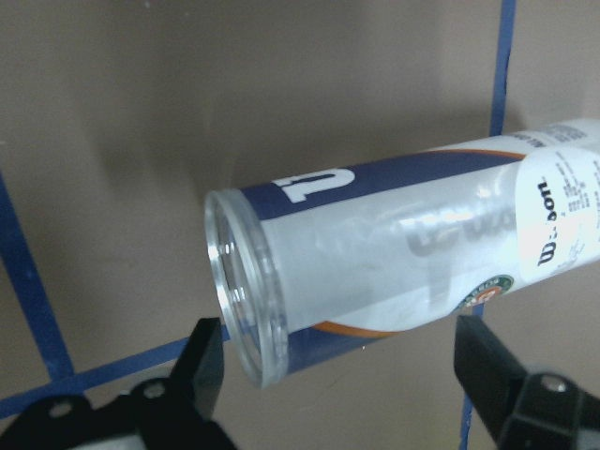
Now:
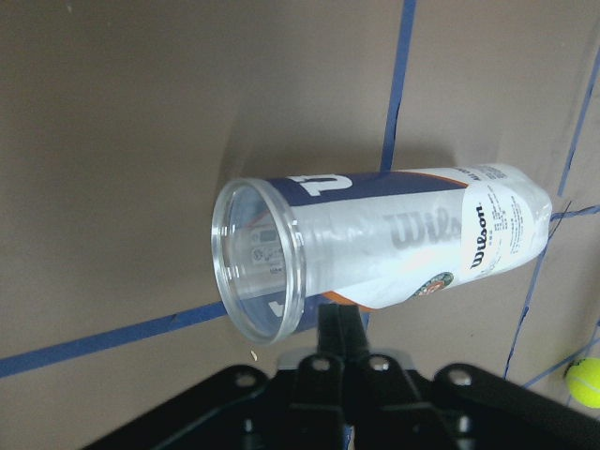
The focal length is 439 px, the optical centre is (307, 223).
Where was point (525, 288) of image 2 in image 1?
out of view
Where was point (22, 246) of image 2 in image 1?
[125, 254]
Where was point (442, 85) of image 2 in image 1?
[555, 25]
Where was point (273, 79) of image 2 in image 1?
[355, 50]
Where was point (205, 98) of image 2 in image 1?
[285, 83]
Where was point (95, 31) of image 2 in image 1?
[166, 29]
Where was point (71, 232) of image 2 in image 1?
[168, 236]
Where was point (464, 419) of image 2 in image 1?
on the gripper
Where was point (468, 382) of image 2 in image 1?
on the gripper
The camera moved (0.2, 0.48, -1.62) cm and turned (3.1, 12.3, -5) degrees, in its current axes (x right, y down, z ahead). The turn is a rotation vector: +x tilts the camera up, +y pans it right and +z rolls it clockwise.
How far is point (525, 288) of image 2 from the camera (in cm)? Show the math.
Match in image 1: out of view, so can't triangulate
Depth by eye ≈ 46.1 cm
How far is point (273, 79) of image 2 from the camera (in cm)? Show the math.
Match in image 1: (355, 50)
Lens distortion: small
Corrected for the turn = (355, 50) rotated by (-3.1, -12.3, 5) degrees = (274, 78)
Disparity in x = 274 - 273 = 1 px, too small to triangulate
Depth by eye ≈ 21.7 cm
